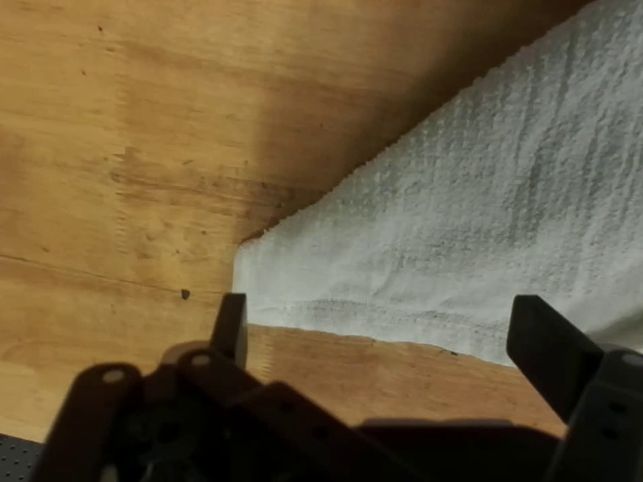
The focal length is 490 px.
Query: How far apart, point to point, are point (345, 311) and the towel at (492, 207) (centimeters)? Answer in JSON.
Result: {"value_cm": 8.4}
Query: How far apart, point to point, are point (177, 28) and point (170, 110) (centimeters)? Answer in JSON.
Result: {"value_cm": 3.3}
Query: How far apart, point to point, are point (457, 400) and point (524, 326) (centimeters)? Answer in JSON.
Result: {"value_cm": 12.1}
